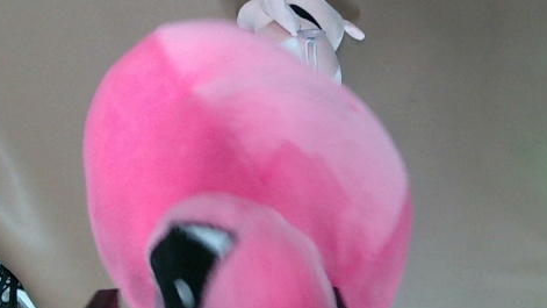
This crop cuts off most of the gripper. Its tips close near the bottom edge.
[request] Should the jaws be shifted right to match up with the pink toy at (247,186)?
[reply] yes
